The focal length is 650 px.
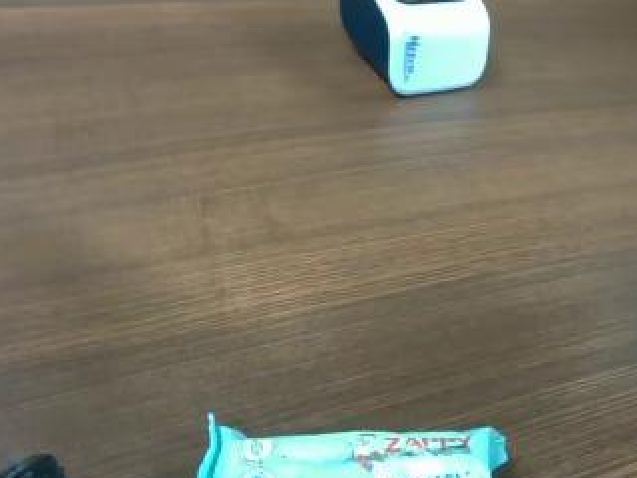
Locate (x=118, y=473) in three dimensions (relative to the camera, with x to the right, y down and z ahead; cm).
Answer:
(-7.7, 9.2, 26.1)

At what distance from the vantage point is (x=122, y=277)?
342 millimetres

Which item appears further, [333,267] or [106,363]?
[333,267]

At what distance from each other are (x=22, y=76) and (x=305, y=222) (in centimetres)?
24.8

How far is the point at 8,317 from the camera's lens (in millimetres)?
320

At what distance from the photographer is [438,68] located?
1.612 ft

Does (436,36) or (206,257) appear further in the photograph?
(436,36)

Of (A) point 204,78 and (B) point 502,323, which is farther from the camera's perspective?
(A) point 204,78

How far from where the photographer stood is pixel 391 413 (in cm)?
28.3

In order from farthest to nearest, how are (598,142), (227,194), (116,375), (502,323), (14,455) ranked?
1. (598,142)
2. (227,194)
3. (502,323)
4. (116,375)
5. (14,455)

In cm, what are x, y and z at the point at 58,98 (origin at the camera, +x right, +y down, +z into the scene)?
(-17.4, -9.5, 46.8)

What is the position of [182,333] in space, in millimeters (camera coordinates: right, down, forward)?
(-63, 45, 316)

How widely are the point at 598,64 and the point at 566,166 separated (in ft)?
0.618

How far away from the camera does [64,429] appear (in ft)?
0.904

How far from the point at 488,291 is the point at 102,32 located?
383 millimetres

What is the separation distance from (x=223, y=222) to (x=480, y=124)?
21.5 centimetres

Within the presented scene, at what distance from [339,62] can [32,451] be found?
37.2cm

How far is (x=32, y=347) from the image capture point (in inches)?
12.10

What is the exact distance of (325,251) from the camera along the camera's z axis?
362 millimetres

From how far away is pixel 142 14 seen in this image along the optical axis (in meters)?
0.577

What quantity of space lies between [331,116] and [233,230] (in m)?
0.140

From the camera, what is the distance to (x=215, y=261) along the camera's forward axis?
0.353 m

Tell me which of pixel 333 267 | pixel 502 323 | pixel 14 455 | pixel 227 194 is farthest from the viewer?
pixel 227 194
